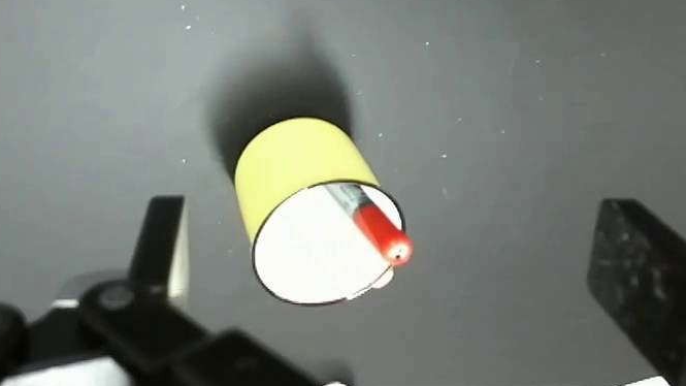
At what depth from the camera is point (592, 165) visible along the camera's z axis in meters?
0.61

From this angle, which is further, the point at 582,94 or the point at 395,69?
the point at 582,94

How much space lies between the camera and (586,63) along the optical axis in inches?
21.64

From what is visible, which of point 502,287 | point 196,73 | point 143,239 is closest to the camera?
point 143,239

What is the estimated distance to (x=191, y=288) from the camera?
22.18 inches

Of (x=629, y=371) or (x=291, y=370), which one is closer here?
(x=291, y=370)

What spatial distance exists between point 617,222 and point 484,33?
1.213 ft

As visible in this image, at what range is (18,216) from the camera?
1.573ft

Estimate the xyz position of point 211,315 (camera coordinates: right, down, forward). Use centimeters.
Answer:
(-10.2, 9.4, 58.5)

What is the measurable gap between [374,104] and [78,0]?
0.21 metres

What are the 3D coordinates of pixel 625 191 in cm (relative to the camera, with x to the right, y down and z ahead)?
(22.5, -0.3, 64.2)

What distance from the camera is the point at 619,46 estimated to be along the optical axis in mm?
551

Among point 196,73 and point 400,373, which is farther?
point 400,373

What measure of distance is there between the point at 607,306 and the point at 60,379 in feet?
0.36

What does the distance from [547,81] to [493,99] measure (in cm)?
4.0

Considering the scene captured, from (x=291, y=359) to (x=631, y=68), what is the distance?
1.138 ft

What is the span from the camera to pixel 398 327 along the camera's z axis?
0.66 meters

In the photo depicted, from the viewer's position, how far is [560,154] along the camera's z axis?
59.5 cm

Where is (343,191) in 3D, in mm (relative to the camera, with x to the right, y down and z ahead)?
(-1, -1, 440)

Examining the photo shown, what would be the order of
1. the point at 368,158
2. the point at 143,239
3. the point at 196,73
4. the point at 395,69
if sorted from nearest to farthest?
the point at 143,239, the point at 196,73, the point at 395,69, the point at 368,158

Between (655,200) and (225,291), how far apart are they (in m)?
0.36

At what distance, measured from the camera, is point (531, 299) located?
2.257 ft

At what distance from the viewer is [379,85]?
506mm
